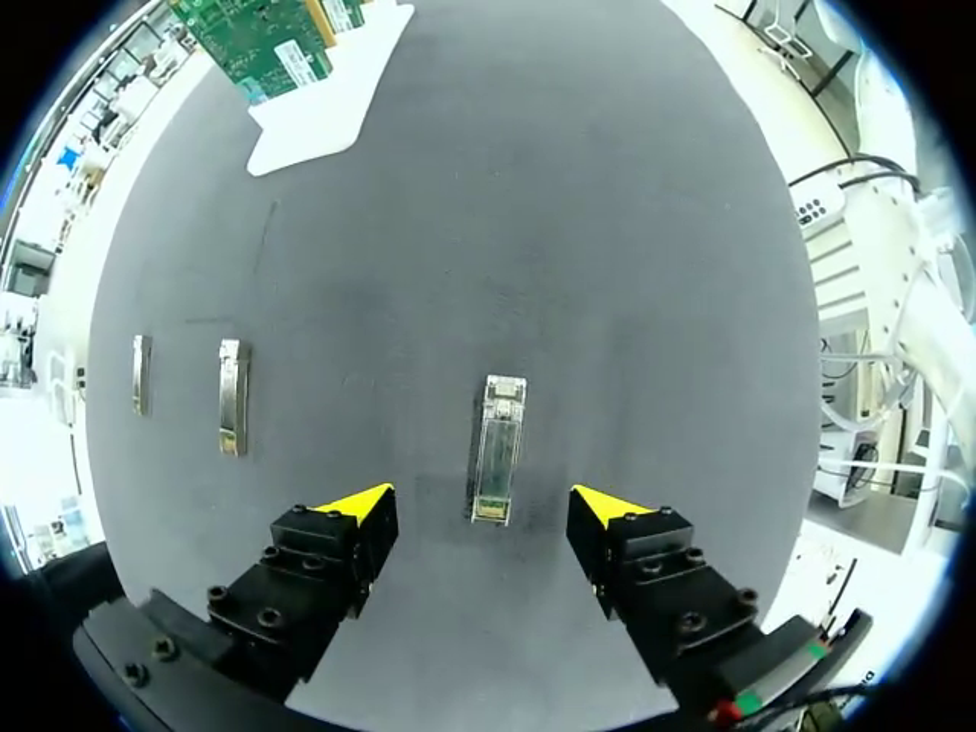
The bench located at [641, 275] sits 0.127 m from the camera.
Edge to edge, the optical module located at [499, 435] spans 0.016 m.
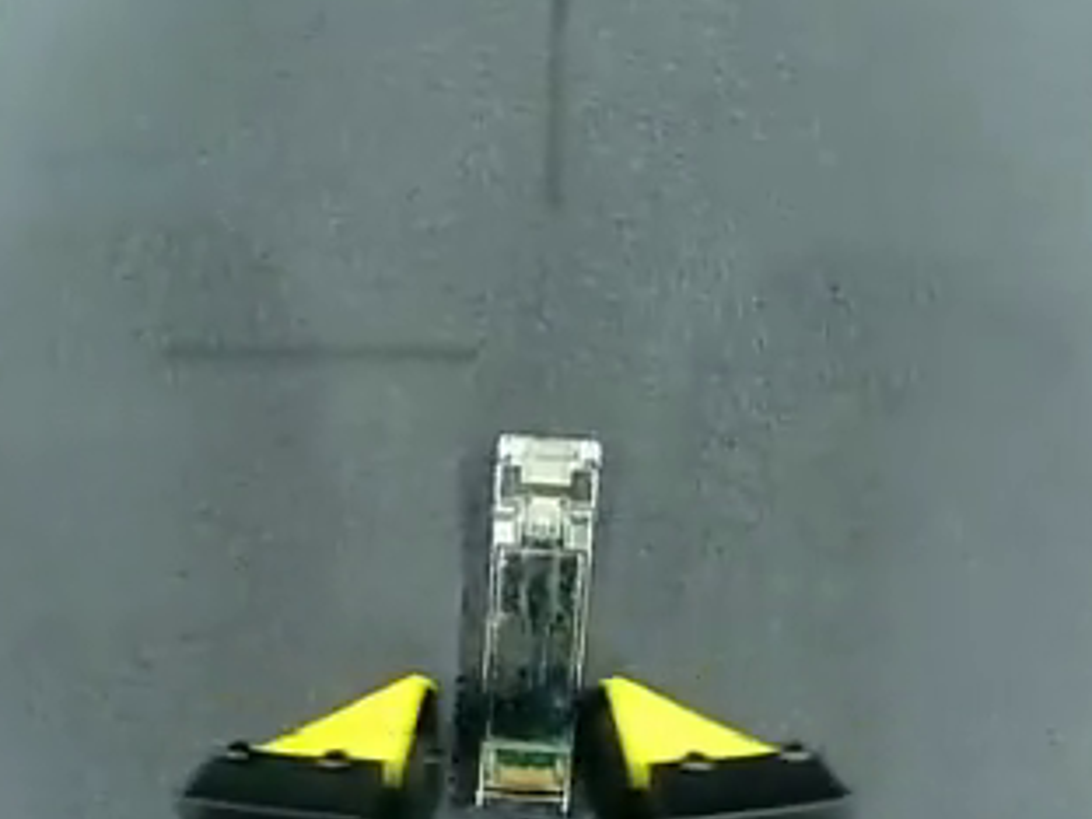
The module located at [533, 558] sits 0.107 m from the camera.
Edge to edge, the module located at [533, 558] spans 0.016 m.
